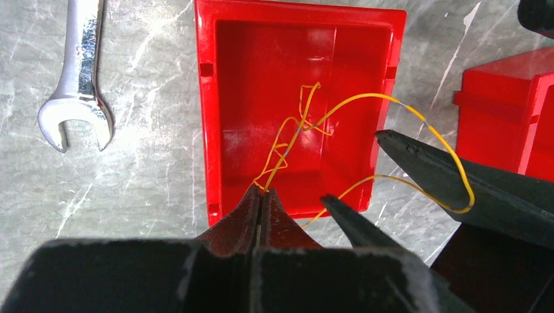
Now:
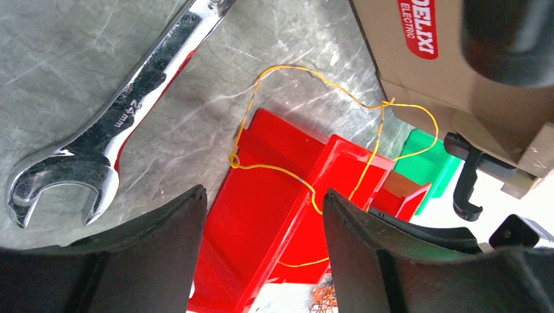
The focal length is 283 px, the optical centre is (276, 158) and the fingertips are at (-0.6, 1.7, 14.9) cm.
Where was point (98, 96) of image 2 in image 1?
[63, 53]
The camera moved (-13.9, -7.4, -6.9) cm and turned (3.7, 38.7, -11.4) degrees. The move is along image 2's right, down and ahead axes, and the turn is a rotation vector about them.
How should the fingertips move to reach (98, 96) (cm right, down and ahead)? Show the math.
In image 1: (63, 53)
Lens distortion: small
Without the rotation = (63, 53) rotated by (-3.7, -38.7, 11.4) degrees = (-614, -249)
Disparity in x = -614 − 98 = -712 px
Pixels from centre = -614 − 276 = -890 px
Depth = (focal length × move right − pixels from centre × move ahead) ÷ disparity = (283 × (-13.9) − (-890) × (-6.9)) ÷ (-712) = (-3933.7 − 6141) ÷ (-712) = -10074.7 ÷ (-712) = 14.1 cm
Right of the camera = (x − centre x) × depth ÷ focal length = (98 − 276) × 14.1 ÷ 283 = -8.9 cm
Down from the camera = (y − centre y) × depth ÷ focal length = (96 − 158) × 14.1 ÷ 283 = -3.1 cm
From the fingertips = (right, down, depth) − fingertips = (-8.9, -3.1, 14.1) − (-0.6, 1.7, 14.9) = (-8.3, -4.8, -0.8) cm
Would closing now pinch that exact spot? no
